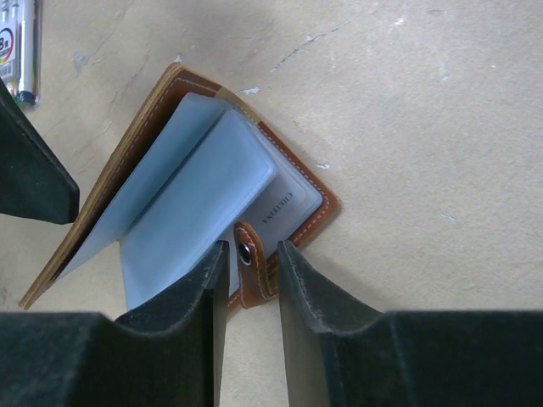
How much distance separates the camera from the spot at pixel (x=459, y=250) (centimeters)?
14.2
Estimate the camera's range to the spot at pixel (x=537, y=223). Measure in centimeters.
13.3
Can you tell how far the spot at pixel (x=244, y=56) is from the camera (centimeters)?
18.9
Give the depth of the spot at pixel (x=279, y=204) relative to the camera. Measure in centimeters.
16.5
